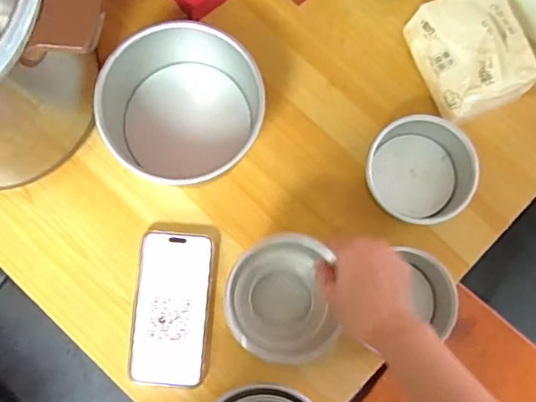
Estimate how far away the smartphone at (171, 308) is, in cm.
55.0
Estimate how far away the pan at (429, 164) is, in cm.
55.2
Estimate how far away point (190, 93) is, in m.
0.512
